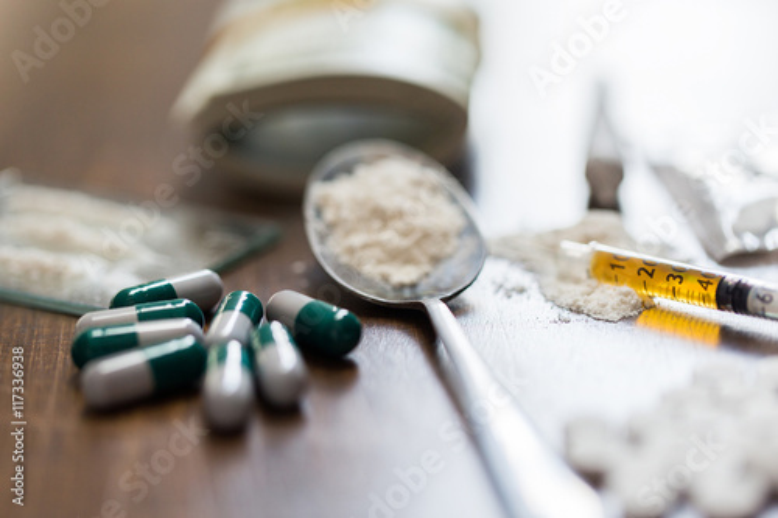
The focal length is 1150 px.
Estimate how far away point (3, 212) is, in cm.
23.7
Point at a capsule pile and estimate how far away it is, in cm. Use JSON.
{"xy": [209, 355], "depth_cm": 18.0}
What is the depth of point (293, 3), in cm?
26.4
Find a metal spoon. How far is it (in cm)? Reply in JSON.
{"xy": [469, 374], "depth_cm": 17.7}
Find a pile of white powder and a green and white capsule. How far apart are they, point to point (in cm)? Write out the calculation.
Pile of white powder: pixel (570, 277), depth ≈ 20.6 cm
Green and white capsule: pixel (129, 338), depth ≈ 18.2 cm
Gap across the image ≈ 7.4 cm
Depth gap = 20.6 - 18.2 = 2.4 cm
Distance = √(gap across the image² + depth gap²) = √(7.4² + 2.4²) = 7.8 cm
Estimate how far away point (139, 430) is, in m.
0.172
